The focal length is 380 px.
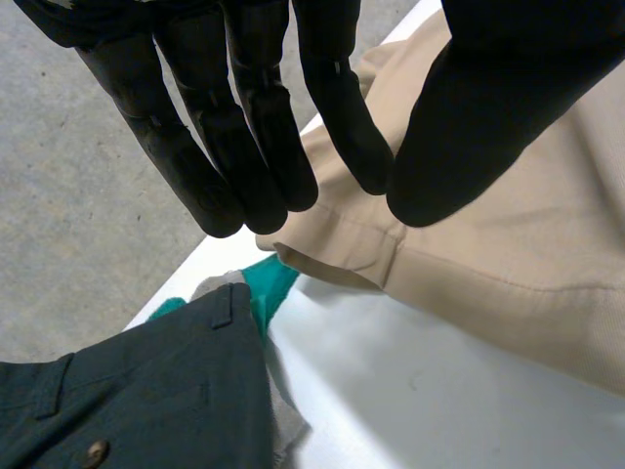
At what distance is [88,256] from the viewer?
0.607 meters

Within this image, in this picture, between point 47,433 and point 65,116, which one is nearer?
point 47,433

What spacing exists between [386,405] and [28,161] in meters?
0.595

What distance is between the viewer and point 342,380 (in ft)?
0.732

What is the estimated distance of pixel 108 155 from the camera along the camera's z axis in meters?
0.590

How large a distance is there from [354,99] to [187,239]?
23.25 inches

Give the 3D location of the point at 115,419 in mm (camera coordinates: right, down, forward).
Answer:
(-120, 110, 231)

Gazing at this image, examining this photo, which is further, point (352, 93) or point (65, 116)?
point (65, 116)

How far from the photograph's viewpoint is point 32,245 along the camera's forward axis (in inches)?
22.28

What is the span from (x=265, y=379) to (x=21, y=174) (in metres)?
0.534

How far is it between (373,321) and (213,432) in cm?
11.0

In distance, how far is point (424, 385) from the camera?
19.1 centimetres

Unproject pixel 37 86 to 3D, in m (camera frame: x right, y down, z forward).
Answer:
(-0.383, -0.210, 0.527)

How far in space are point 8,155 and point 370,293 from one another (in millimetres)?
556

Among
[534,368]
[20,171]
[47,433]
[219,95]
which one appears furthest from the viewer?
[20,171]

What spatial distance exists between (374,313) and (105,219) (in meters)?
0.523

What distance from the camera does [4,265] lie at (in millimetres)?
553

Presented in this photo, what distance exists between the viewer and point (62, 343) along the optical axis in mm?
623

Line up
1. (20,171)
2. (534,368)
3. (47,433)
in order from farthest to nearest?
(20,171), (47,433), (534,368)

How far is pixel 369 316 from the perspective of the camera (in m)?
0.246

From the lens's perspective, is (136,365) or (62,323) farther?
(62,323)

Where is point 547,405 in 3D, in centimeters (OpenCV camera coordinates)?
(9.4, 6.8, 15.3)

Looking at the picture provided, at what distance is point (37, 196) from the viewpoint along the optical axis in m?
0.556
